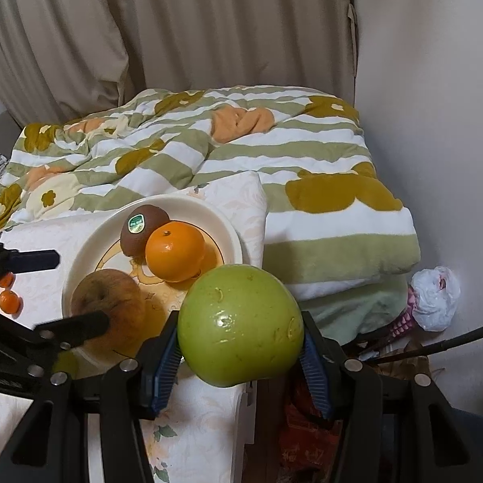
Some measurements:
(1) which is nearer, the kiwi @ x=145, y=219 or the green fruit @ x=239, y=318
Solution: The green fruit.
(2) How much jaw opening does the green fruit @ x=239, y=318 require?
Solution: Approximately 5.1 cm.
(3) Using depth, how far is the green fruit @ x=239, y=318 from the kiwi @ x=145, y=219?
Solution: Approximately 19.0 cm.
